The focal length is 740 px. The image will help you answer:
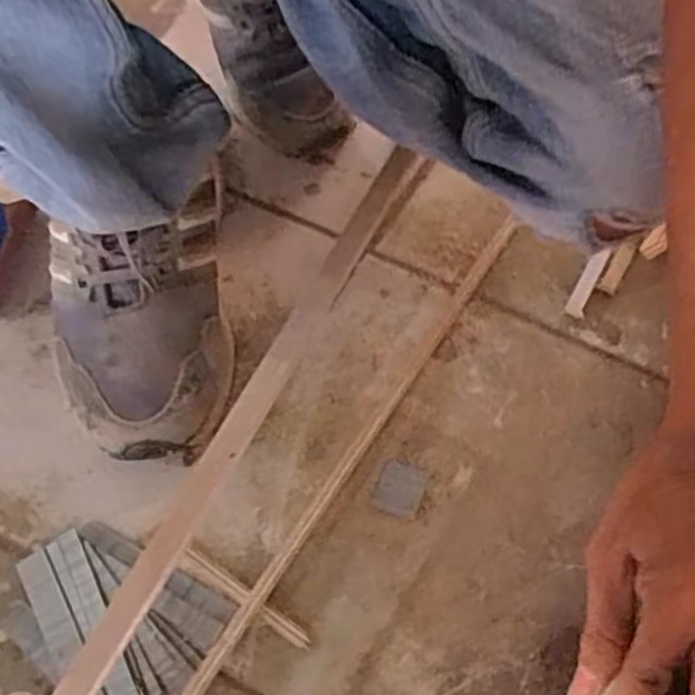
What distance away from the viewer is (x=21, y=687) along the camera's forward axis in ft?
1.346

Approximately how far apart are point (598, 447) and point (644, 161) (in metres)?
0.191

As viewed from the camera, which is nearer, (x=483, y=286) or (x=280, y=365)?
(x=280, y=365)

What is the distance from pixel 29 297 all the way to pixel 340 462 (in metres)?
0.261

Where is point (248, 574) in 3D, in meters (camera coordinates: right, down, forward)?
(-0.060, 0.139, 0.434)

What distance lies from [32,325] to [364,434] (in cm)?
25.5

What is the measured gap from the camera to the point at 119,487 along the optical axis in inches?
18.83

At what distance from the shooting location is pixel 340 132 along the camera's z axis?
0.617 m

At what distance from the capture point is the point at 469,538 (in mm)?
435

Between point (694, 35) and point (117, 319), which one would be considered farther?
point (117, 319)

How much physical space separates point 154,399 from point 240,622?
14.3cm

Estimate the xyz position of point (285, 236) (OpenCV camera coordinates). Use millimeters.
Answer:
(-44, -75, 578)

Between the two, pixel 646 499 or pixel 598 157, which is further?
pixel 598 157

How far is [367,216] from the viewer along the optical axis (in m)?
0.496

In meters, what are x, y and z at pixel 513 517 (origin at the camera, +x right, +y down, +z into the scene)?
(0.103, 0.106, 0.438)

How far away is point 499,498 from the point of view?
0.447 meters

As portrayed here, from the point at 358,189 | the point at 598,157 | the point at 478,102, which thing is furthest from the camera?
the point at 358,189

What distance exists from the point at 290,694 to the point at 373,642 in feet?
0.181

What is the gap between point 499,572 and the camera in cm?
42.1

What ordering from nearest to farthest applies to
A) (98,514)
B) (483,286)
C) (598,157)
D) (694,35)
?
(694,35) < (598,157) < (98,514) < (483,286)

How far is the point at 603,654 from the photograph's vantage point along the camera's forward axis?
294 millimetres

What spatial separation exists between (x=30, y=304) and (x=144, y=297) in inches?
5.16

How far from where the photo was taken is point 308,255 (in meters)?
0.568
